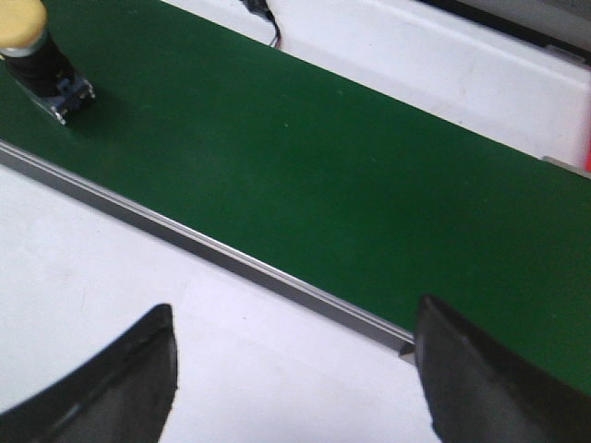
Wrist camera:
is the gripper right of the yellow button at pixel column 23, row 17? yes
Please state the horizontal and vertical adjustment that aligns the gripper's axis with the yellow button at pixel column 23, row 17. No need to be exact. Go 137 mm left and 81 mm up.
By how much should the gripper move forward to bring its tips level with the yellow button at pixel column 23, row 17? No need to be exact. It's 146 mm.
